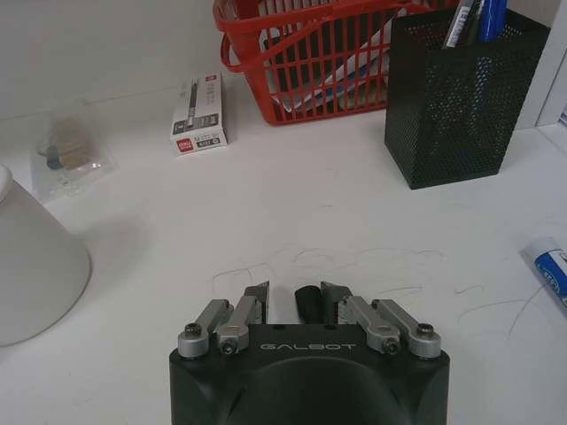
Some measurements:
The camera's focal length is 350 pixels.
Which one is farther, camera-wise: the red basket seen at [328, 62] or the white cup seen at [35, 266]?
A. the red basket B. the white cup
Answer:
A
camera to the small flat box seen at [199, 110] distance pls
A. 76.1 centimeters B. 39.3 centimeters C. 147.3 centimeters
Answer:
B
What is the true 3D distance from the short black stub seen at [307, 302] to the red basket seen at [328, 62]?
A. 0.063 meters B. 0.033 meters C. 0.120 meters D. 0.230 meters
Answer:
D
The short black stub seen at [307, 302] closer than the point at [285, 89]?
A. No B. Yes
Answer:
B
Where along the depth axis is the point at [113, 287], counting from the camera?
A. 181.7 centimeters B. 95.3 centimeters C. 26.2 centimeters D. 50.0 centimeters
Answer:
C
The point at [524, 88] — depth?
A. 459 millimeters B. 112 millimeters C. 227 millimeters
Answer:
C
